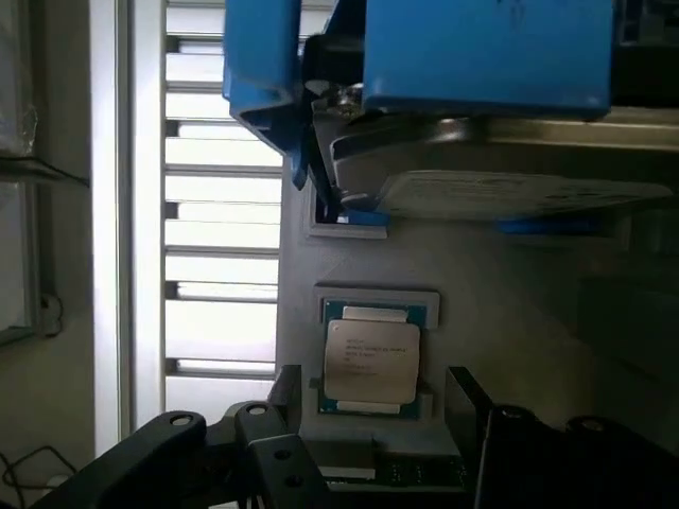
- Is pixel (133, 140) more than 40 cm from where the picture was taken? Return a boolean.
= False
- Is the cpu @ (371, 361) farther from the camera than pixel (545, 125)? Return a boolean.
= True
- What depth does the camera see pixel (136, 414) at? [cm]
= 21.6
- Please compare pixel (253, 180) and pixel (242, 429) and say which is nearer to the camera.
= pixel (242, 429)
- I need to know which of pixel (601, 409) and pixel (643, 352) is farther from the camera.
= pixel (601, 409)
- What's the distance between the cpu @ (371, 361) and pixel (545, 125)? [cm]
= 15.0
